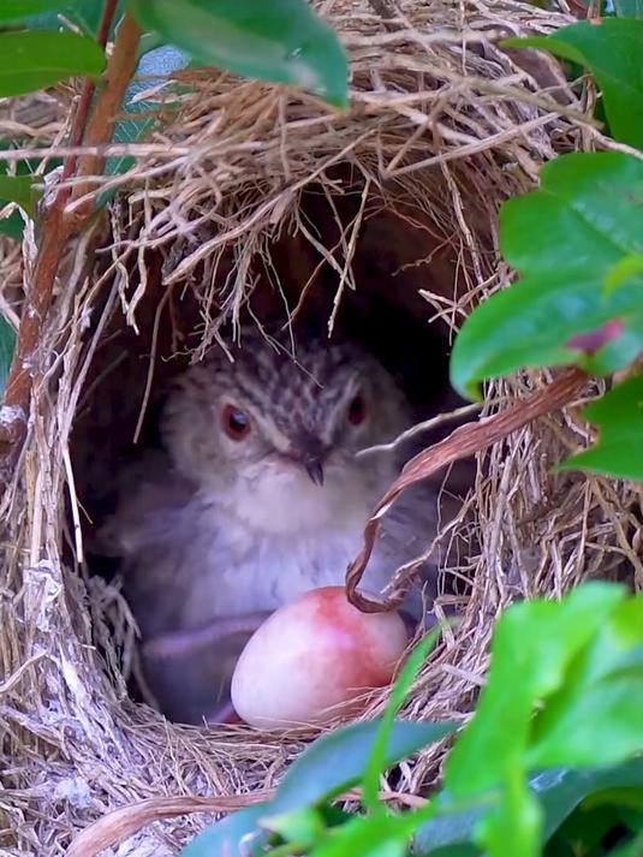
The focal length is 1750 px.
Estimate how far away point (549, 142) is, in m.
0.149
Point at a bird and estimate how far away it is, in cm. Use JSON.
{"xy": [260, 505], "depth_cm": 19.4}
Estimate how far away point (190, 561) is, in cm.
19.8
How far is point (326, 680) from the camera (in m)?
0.164
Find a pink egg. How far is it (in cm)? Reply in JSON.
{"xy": [315, 660], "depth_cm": 16.3}
